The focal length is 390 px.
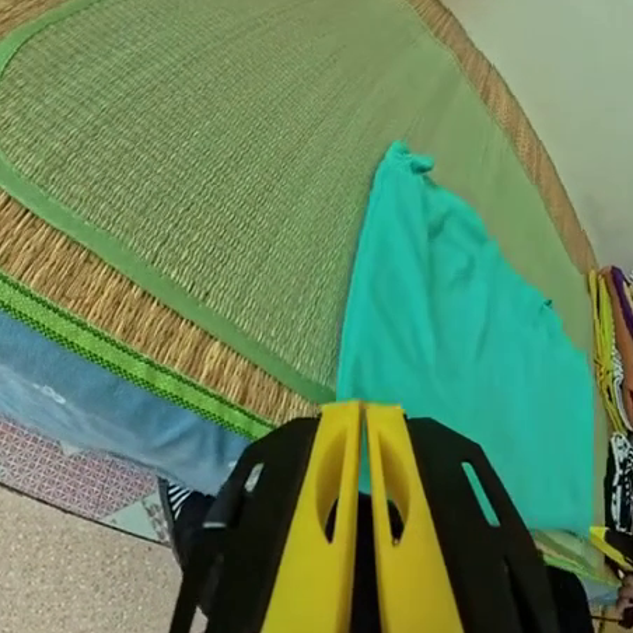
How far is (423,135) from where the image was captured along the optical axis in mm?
527

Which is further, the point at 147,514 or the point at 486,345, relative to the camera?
the point at 147,514

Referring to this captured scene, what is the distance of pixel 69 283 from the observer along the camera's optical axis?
201 mm

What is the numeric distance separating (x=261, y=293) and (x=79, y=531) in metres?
0.654

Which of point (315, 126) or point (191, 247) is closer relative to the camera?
point (191, 247)

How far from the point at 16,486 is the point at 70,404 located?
55.3 cm

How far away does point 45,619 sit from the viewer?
1.604ft

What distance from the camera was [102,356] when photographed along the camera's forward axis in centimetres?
20.1

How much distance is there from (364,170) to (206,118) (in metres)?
0.179

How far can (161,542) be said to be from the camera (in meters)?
0.680

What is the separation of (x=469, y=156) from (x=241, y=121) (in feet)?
1.446

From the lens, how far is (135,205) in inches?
9.33

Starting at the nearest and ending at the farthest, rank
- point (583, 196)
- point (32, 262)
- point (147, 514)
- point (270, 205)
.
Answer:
point (32, 262) < point (270, 205) < point (147, 514) < point (583, 196)

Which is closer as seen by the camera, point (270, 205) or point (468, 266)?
point (270, 205)

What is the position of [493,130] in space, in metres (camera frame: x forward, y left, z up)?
(0.741, -0.349, 0.405)

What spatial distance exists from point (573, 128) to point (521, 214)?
0.520 meters

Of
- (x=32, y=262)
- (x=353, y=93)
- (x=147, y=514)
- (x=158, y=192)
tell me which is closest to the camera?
(x=32, y=262)

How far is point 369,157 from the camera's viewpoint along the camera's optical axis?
1.393 ft

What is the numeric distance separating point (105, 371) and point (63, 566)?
64.0cm

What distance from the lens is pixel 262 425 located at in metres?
0.250

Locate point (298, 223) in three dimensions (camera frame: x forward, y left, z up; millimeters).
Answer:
(327, 15, 77)

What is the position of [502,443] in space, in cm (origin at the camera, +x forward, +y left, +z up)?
(42.2, -22.5, -14.6)

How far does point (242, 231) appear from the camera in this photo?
288 millimetres
